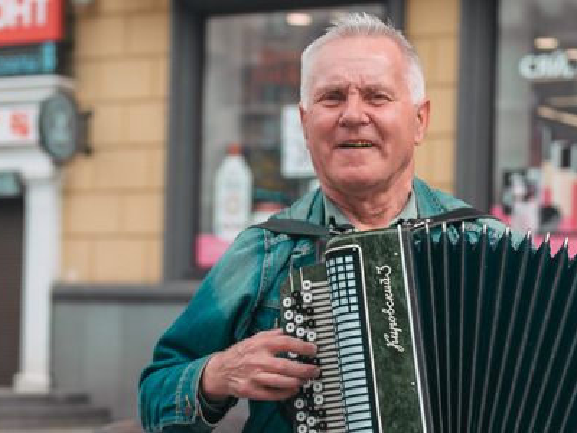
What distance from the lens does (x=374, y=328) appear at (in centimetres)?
270

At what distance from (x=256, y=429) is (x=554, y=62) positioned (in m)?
9.21

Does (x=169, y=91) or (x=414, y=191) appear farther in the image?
(x=169, y=91)

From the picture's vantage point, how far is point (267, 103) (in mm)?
13315

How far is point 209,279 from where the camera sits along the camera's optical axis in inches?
122

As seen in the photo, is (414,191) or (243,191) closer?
(414,191)

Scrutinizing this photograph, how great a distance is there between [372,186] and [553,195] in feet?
29.8

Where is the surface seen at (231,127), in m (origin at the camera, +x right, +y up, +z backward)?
(-0.48, 0.75, -13.50)

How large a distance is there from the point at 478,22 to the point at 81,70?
11.8 feet

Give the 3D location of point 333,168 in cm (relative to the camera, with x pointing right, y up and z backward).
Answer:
(8, 9, -300)

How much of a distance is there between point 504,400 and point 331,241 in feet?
1.31

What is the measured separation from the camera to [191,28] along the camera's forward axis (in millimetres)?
13484

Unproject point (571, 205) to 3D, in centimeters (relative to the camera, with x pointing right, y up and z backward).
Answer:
(209, 8, -1184)

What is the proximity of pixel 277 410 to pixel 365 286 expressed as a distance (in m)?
0.42

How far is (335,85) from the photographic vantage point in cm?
297

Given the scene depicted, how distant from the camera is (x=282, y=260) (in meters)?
3.04

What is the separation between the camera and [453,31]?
12278mm

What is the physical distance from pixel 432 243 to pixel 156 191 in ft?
35.4

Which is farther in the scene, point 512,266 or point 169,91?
point 169,91

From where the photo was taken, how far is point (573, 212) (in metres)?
11.8

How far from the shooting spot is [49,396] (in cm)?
1320
